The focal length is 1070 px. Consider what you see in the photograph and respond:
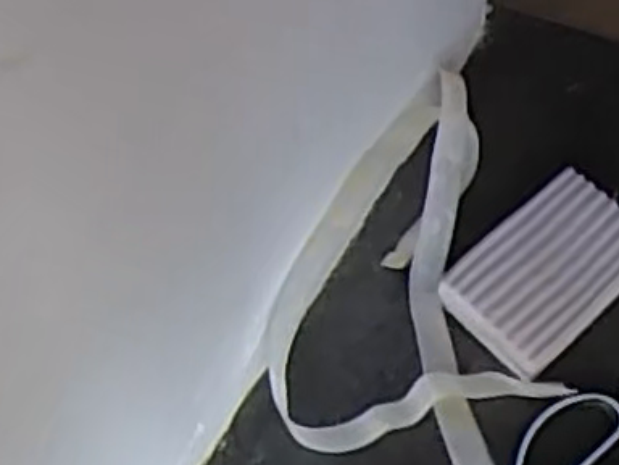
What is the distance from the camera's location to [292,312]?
55.0cm

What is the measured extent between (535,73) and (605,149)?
0.07m

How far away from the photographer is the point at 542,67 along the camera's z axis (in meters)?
0.68

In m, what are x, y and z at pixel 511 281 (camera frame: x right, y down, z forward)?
(0.109, 0.027, 0.578)

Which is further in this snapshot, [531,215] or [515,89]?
[515,89]

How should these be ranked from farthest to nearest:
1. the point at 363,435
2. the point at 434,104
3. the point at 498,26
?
the point at 498,26 > the point at 434,104 > the point at 363,435

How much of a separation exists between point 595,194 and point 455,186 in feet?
0.26

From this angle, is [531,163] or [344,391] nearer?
[344,391]

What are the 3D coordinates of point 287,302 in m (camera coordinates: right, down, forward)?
(-0.011, 0.036, 0.549)

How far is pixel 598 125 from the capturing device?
0.66 meters

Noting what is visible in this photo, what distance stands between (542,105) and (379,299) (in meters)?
0.17

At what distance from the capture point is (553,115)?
667 mm

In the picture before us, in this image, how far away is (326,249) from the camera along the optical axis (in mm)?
558

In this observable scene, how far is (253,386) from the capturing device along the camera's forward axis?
0.58 metres

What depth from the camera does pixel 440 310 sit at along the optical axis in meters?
0.60

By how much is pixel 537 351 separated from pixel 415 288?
7.8cm

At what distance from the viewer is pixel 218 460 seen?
56.8cm

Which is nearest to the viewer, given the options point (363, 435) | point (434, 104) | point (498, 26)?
point (363, 435)

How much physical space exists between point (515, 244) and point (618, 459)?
0.12 meters

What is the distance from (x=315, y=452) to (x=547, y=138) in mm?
245

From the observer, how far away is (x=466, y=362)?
0.59 metres

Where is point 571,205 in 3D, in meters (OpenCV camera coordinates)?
(0.146, -0.015, 0.596)

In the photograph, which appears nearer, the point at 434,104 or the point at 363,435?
the point at 363,435
